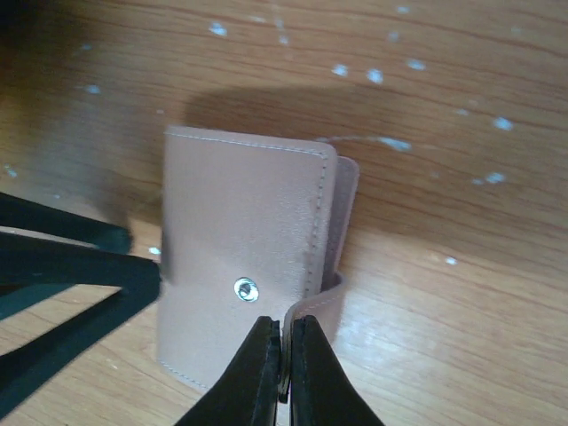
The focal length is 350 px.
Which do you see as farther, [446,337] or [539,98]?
[446,337]

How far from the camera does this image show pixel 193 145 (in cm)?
12.8

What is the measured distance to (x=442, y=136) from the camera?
0.120 meters

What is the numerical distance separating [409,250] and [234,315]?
70 millimetres

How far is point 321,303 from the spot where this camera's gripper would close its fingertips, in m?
0.016

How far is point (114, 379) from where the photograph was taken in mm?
193

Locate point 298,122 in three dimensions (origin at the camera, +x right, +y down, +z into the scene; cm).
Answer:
(0.6, -3.4, 13.4)

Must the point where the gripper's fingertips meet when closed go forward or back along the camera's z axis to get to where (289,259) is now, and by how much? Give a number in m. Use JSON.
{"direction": "forward", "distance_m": 0.019}

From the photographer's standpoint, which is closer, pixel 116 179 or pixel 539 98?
pixel 539 98

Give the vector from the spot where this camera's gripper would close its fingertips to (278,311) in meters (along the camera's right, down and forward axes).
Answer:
(-0.003, 0.002, 0.025)

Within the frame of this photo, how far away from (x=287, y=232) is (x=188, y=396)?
0.395 feet

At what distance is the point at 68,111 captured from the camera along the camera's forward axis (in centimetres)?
16.7

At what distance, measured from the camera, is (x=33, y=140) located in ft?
0.581

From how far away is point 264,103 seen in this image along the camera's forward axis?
0.137 metres

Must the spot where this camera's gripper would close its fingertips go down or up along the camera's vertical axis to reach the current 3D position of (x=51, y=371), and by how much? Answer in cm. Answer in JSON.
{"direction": "down", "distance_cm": 1.8}

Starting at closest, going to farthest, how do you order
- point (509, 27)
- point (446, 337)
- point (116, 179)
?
point (509, 27)
point (446, 337)
point (116, 179)

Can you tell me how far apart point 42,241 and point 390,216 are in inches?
4.55

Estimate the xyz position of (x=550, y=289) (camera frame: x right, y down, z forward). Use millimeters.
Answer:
(92, 27, 118)

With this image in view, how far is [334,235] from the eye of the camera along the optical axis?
12.7 cm

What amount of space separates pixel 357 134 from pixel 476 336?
0.088 metres

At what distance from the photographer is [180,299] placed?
142 mm

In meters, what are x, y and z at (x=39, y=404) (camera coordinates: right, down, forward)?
(-0.155, 0.122, 0.218)

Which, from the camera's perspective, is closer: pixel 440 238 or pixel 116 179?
pixel 440 238

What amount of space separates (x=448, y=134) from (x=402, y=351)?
0.086m

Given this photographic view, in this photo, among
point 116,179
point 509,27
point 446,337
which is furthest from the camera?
point 116,179

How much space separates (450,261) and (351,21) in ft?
0.305

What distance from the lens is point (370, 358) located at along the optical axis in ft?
0.471
